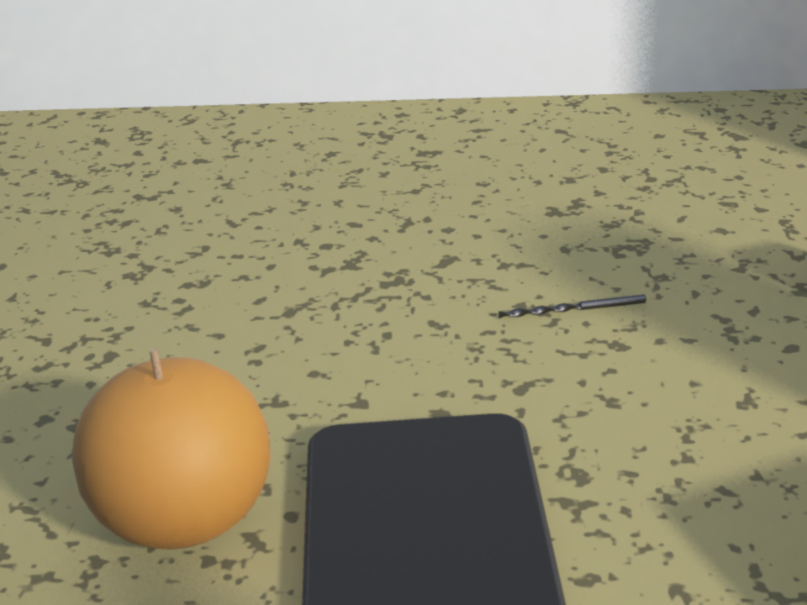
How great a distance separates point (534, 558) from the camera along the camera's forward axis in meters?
0.370

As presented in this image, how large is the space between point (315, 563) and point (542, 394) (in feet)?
0.411

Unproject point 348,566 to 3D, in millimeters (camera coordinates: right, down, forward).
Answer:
(-17, 81, 372)

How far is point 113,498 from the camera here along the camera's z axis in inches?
14.42

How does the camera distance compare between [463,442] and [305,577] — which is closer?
[305,577]

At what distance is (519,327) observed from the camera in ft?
1.646

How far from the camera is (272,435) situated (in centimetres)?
44.6

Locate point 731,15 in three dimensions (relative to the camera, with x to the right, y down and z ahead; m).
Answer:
(0.187, -0.164, 0.694)

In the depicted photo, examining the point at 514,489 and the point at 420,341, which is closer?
the point at 514,489

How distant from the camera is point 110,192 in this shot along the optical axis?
63.9cm

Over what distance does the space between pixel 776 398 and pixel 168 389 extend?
22.3 cm

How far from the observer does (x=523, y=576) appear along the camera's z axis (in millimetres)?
364

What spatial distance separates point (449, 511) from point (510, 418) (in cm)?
5.4

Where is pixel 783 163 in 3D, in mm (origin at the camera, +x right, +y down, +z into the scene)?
(195, -71, 625)

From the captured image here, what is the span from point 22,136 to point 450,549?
1.473ft

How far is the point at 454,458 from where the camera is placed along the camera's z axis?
16.34 inches

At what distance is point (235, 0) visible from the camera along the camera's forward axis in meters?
0.709

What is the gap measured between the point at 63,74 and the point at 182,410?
0.432 meters

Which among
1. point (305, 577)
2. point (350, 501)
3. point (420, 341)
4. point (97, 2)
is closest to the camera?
point (305, 577)

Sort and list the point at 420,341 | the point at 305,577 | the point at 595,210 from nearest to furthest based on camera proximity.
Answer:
the point at 305,577, the point at 420,341, the point at 595,210

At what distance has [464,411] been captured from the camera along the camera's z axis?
0.453 meters

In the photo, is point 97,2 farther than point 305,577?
Yes

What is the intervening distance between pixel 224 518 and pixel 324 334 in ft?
0.462
